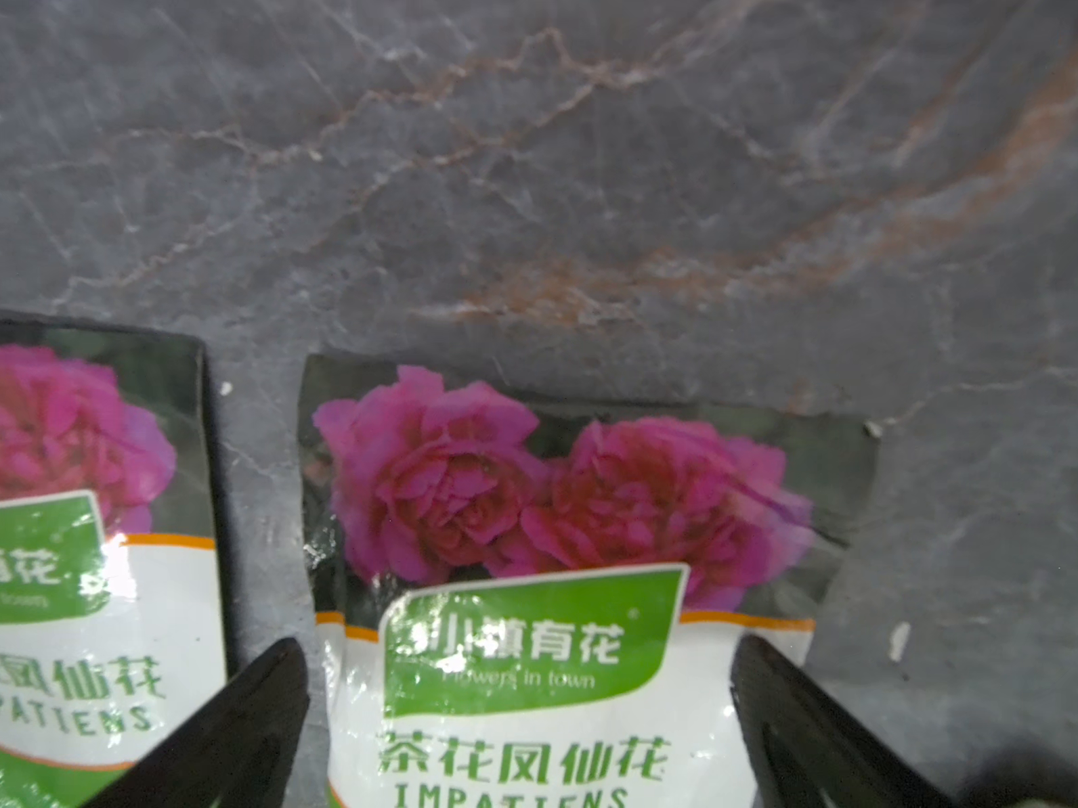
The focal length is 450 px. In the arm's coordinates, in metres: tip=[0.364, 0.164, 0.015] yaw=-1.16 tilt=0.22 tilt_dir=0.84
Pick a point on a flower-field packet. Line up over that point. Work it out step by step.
Flower-field packet: pixel (551, 552)
Spot straight below the gripper: (525, 659)
Offset right in the picture ≈ 0.005 m
Offset up in the picture ≈ 0.027 m
Picture right, in the arm's axes = (cos(yaw), sin(yaw)) = (cos(-1.16), sin(-1.16)) = (0.399, -0.917)
Picture up, in the arm's axes = (-sin(yaw), cos(yaw)) = (0.917, 0.399)
Move = offset right × picture right + offset up × picture up = 0.005 × (0.399, -0.917) + 0.027 × (0.917, 0.399) = (0.027, 0.006) m
Goal = tip + move = (0.364, 0.164) + (0.027, 0.006) = (0.391, 0.170) m
Distance to move = √(0.027² + 0.006²) = 0.028 m
Lined up already (within 0.02 m)? 0.028 ≥ 0.02, so no
